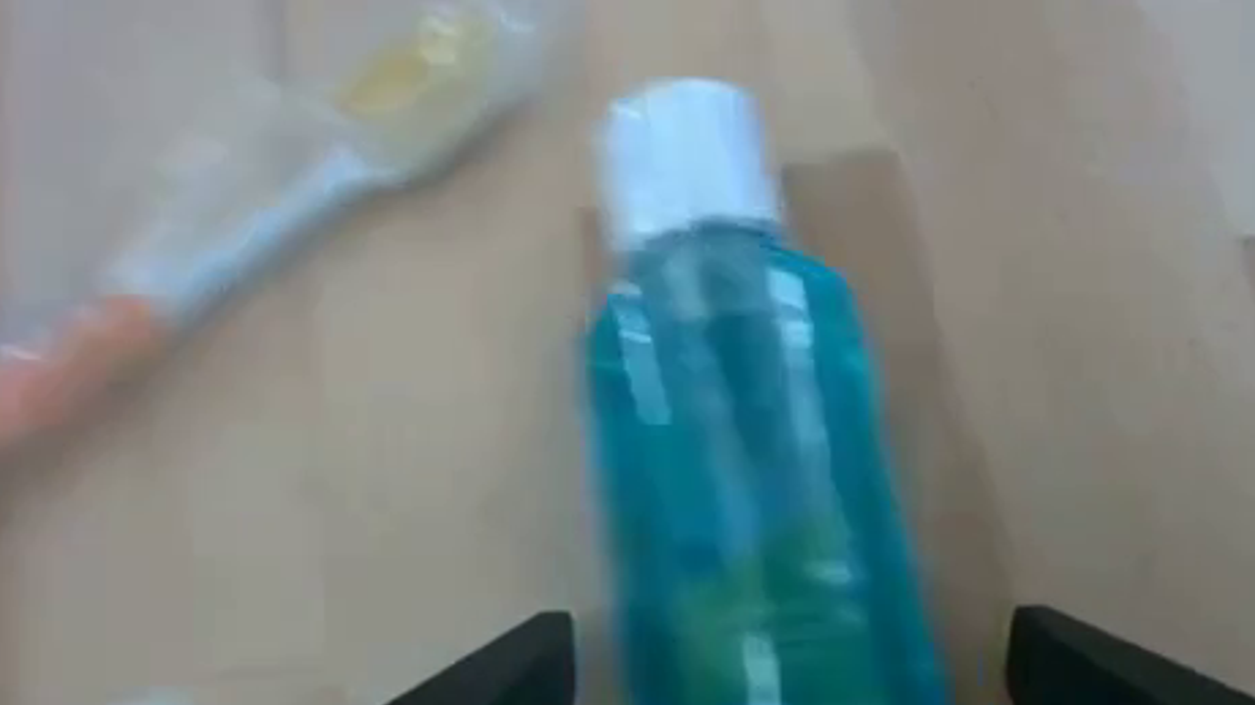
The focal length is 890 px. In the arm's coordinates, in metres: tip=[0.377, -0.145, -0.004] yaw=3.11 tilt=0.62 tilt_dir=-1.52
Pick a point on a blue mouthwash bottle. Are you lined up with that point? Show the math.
Blue mouthwash bottle: pixel (766, 534)
Where the gripper would land if it went straight down: (803, 641)
Gap right in the picture: about -0.003 m
Gap up in the picture: about 0.009 m
Picture right, in the arm's axes = (cos(yaw), sin(yaw)) = (cos(3.11), sin(3.11)) = (-1.000, 0.032)
Picture up, in the arm's axes = (-sin(yaw), cos(yaw)) = (-0.032, -1.000)
Move = gap right * picture right + gap up * picture up = -0.003 * (-1.000, 0.032) + 0.009 * (-0.032, -1.000) = (0.003, -0.009) m
Target = tip + move = (0.377, -0.145) + (0.003, -0.009) = (0.380, -0.154) m
Distance to move = sqrt(0.003^2 + (-0.009)^2) = 0.009 m
Lined up (within 0.02 m)? 0.009 < 0.02, so yes
